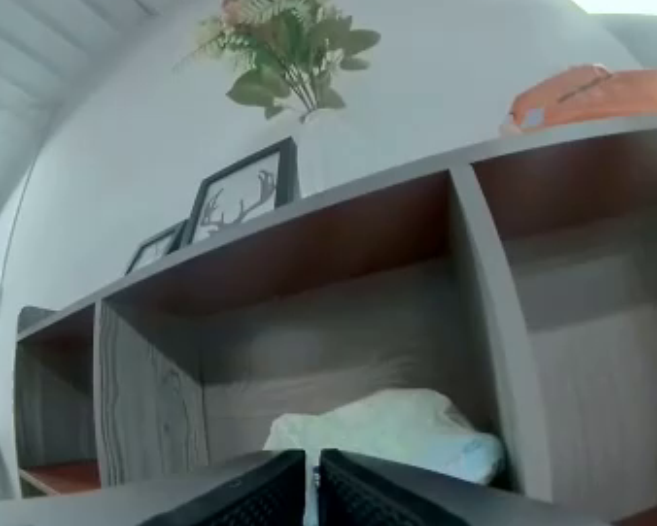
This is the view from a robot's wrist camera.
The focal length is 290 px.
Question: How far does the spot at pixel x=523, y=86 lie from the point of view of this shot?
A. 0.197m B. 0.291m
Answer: B. 0.291m

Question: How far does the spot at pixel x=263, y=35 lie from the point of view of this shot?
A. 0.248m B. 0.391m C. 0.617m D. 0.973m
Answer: A. 0.248m

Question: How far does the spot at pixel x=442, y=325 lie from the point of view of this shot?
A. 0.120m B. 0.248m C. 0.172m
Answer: B. 0.248m

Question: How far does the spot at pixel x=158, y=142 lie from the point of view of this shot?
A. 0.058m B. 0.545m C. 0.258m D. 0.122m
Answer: B. 0.545m

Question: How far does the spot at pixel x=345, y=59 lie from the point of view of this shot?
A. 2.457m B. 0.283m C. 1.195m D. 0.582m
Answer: B. 0.283m

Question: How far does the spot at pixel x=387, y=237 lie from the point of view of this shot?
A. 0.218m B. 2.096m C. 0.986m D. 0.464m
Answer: A. 0.218m

